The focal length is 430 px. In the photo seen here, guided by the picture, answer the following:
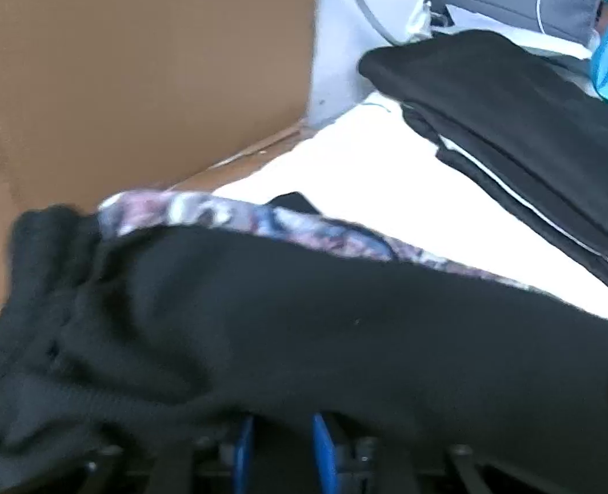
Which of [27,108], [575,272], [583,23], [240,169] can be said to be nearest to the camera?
[27,108]

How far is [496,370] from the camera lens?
0.518ft

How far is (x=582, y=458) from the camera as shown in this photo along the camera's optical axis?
5.66 inches

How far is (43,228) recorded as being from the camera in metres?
0.14

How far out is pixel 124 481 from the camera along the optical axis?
0.250 feet

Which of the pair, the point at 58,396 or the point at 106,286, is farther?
the point at 106,286

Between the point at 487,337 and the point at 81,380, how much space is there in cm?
16.0

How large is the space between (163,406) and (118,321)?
37mm

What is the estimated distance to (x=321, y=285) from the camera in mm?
160

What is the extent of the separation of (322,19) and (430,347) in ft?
0.86

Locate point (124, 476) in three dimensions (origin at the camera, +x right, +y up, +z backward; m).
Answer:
(-0.040, -0.050, -0.078)

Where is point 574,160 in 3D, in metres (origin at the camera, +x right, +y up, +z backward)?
(0.195, 0.071, -0.259)

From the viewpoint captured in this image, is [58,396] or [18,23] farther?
[18,23]

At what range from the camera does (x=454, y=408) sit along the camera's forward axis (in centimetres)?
14.4

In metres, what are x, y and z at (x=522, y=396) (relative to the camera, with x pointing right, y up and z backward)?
(0.094, -0.060, -0.155)

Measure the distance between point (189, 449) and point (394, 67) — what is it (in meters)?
0.33

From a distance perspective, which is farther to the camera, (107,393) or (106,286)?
(106,286)

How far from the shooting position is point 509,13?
63.5 cm

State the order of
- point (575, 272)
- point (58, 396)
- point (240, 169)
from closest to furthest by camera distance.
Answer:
1. point (58, 396)
2. point (575, 272)
3. point (240, 169)

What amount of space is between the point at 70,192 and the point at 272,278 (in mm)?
153

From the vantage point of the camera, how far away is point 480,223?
25.2cm

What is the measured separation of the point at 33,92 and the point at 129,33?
0.06 meters

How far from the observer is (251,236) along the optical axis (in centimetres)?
16.4
